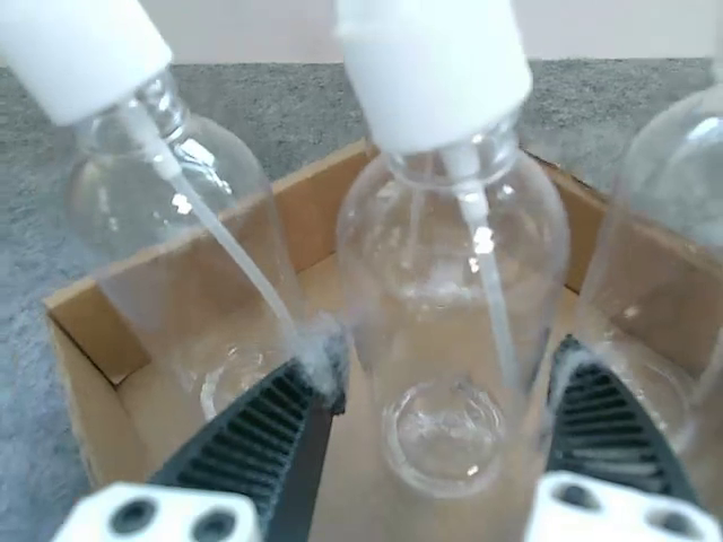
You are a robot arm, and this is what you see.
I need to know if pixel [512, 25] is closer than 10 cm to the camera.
Yes.
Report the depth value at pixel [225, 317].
Approximately 12.6 cm.
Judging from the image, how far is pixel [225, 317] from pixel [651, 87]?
Approximately 25.8 cm.
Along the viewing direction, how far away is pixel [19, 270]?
Approximately 22.7 cm.
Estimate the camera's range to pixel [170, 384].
Approximately 17.7 cm.
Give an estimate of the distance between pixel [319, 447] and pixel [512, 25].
Approximately 9.1 cm.
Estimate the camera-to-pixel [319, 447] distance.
Approximately 11.4 cm.
